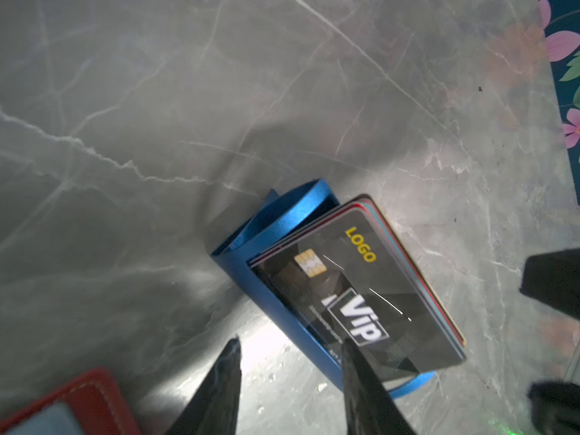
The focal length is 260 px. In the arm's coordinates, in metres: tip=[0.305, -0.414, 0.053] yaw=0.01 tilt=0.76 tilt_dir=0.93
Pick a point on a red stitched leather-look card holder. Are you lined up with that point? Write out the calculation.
Red stitched leather-look card holder: at (93, 397)
Going straight down, the gripper lands at: (262, 322)
Offset right in the image ≈ -0.064 m
Offset up in the image ≈ -0.014 m
Image right, in the arm's axes = (cos(yaw), sin(yaw)) = (cos(0.01), sin(0.01)) = (1.000, 0.010)
Image up, in the arm's axes = (-sin(yaw), cos(yaw)) = (-0.010, 1.000)
Move = offset right * image right + offset up * image up = -0.064 * (1.000, 0.010) + (-0.014) * (-0.010, 1.000) = (-0.064, -0.015) m
New position = tip + move = (0.305, -0.414) + (-0.064, -0.015) = (0.241, -0.429) m
Length of the move = sqrt((-0.064)^2 + (-0.015)^2) = 0.066 m
Lined up (within 0.02 m)? 0.066 >= 0.02, so no
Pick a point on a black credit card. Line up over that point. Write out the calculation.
Black credit card: at (334, 273)
Going straight down, the gripper lands at: (262, 322)
Offset right in the image ≈ 0.012 m
Offset up in the image ≈ 0.026 m
Image right, in the arm's axes = (cos(yaw), sin(yaw)) = (cos(0.01), sin(0.01)) = (1.000, 0.010)
Image up, in the arm's axes = (-sin(yaw), cos(yaw)) = (-0.010, 1.000)
Move = offset right * image right + offset up * image up = 0.012 * (1.000, 0.010) + 0.026 * (-0.010, 1.000) = (0.012, 0.026) m
New position = tip + move = (0.305, -0.414) + (0.012, 0.026) = (0.317, -0.388) m
Length of the move = sqrt(0.012^2 + 0.026^2) = 0.029 m
Already lined up (within 0.02 m)? 0.029 >= 0.02, so no
